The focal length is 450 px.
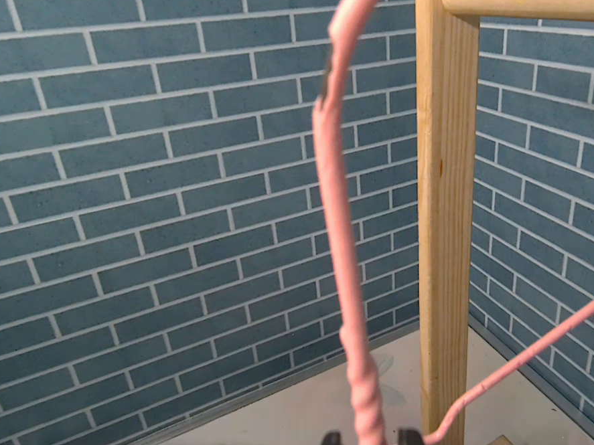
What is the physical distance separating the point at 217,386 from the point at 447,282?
21.28 inches

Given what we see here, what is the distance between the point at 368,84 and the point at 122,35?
0.347 meters

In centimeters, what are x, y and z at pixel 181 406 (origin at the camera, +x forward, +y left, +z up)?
(79.6, 18.0, -27.9)

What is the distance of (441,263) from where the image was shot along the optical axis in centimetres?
37.0

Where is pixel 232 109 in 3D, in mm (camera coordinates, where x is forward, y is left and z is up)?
(641, 84, 148)

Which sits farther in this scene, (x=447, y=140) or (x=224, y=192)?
(x=224, y=192)

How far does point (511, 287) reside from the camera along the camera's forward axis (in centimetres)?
74.0

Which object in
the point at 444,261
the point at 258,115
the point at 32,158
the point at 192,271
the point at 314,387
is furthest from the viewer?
the point at 314,387

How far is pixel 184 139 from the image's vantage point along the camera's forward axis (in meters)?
0.636

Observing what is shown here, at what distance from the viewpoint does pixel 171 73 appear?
59.9 cm

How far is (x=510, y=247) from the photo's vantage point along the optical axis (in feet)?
2.361

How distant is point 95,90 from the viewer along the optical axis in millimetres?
579

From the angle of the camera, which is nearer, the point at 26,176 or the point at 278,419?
the point at 26,176

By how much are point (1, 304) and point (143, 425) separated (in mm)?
283

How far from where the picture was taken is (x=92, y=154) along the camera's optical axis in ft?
1.990

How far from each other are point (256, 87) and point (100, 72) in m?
0.191

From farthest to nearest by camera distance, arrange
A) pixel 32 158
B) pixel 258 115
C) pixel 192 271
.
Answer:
pixel 192 271 → pixel 258 115 → pixel 32 158

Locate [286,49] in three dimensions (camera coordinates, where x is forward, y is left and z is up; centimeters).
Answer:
(63.4, 1.1, 22.9)

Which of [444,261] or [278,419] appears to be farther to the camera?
[278,419]

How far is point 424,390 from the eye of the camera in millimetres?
432

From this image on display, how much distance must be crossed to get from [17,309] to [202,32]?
0.411 meters

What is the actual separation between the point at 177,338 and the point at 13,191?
0.298m

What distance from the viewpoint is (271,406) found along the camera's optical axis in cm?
74.5
